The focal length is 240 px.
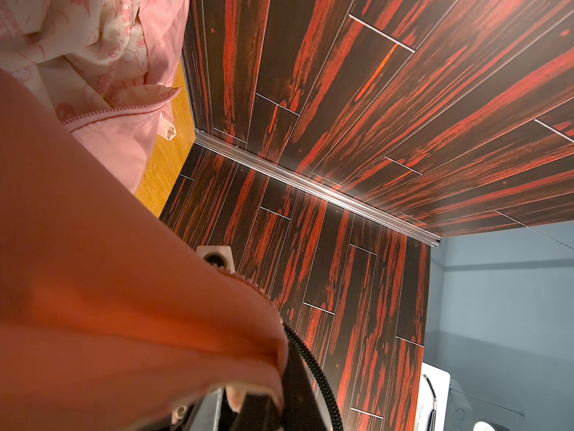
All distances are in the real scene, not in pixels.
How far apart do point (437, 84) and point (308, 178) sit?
1.529ft

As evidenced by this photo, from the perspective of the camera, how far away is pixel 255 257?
0.75 metres

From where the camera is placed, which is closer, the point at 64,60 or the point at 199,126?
the point at 64,60

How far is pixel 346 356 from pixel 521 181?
2.002ft

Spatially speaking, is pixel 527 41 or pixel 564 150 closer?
pixel 527 41

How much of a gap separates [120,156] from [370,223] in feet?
2.63

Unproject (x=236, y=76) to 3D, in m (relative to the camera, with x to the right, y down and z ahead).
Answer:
(-0.108, -0.278, 0.520)

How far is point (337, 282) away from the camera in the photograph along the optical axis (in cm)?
80.3

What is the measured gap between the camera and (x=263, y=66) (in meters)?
0.47

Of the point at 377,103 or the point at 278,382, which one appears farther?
the point at 377,103

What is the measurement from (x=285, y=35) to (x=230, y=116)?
289mm

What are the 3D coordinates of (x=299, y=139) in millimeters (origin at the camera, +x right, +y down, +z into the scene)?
(31, -188, 646)

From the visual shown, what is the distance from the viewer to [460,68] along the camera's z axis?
370 mm

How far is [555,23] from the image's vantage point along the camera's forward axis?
11.60 inches

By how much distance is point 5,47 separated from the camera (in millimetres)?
156

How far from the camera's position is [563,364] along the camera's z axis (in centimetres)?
192.7

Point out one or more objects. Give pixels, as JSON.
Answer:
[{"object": "zipper teeth", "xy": [123, 109]}]

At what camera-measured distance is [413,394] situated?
777 millimetres
